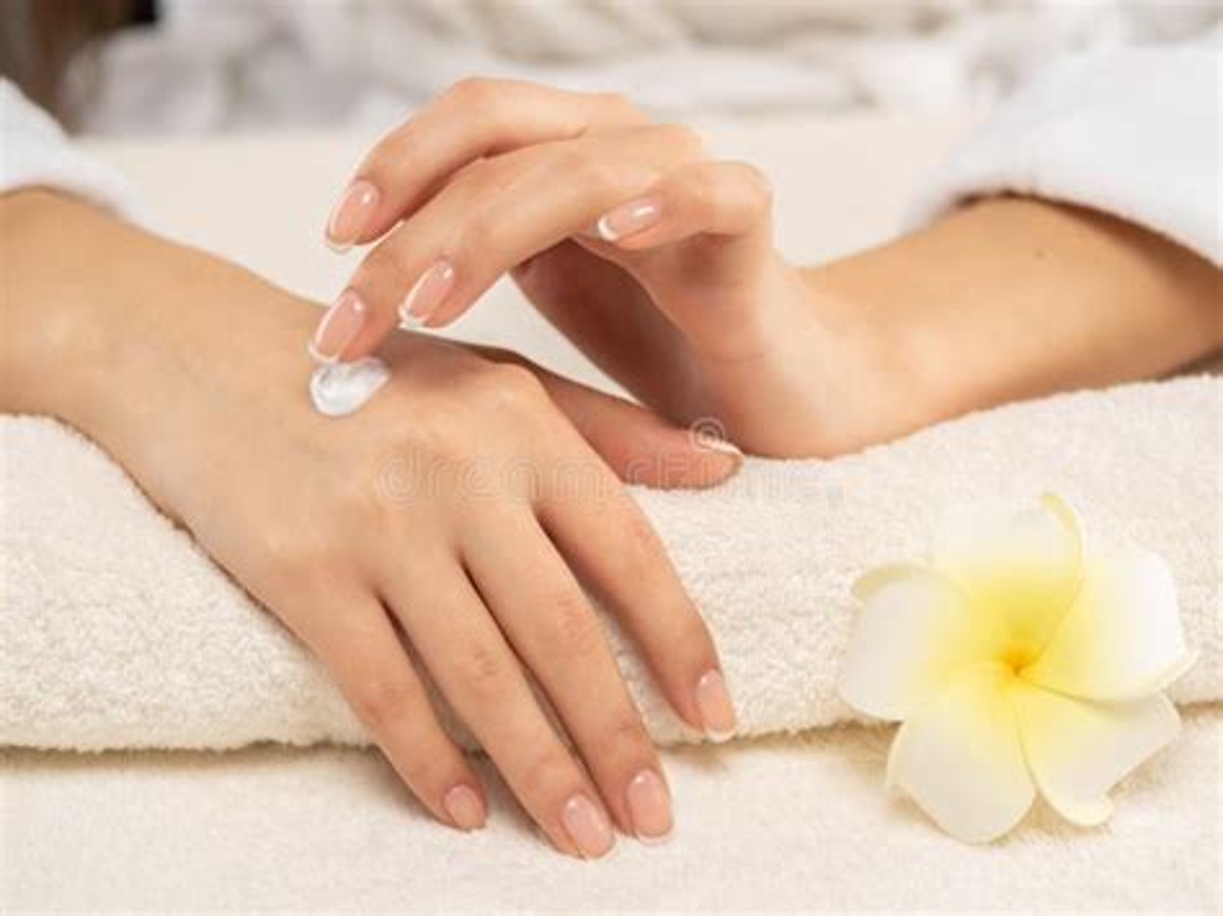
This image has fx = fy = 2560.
gripper opening for the plumeria flower at 1017,667:
0.065 m.
the plumeria flower at 1017,667 camera range:
0.499 m.
